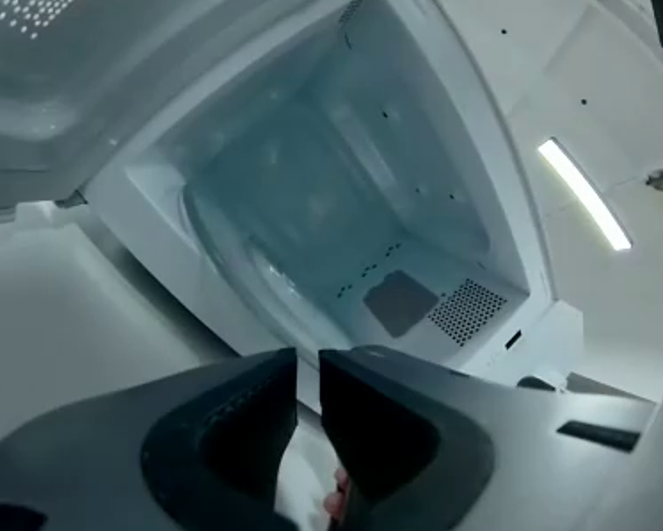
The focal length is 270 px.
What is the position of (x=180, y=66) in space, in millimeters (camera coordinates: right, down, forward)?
(-61, -79, 79)

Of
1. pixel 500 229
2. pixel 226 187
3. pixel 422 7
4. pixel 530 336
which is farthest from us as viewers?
pixel 226 187

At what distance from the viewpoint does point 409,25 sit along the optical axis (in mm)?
116

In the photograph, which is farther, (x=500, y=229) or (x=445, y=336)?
(x=445, y=336)

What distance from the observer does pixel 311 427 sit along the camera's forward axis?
0.705 feet

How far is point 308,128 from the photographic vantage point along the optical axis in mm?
343

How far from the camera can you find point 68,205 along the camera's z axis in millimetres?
95

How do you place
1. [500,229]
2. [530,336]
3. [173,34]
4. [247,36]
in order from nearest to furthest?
[173,34] → [247,36] → [500,229] → [530,336]

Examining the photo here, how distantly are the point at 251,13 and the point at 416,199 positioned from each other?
1.030ft

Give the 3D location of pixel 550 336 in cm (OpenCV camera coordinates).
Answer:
(22.0, 7.9, 23.6)

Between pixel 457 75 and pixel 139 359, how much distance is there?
242mm

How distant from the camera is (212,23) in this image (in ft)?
0.222

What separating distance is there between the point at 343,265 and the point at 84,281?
36.0 cm

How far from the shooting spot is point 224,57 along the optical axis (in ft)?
0.317

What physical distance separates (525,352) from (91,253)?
1.185 feet

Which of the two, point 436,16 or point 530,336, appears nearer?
point 436,16

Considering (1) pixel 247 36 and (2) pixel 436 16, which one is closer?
(1) pixel 247 36

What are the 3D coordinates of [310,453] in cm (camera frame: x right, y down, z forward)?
(-1.4, 14.3, 18.8)

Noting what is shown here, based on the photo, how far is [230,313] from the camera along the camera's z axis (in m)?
0.150

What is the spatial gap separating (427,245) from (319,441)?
0.935 feet

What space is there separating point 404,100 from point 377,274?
0.268 meters

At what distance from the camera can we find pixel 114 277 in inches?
5.04

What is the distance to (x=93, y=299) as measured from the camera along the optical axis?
10.6cm
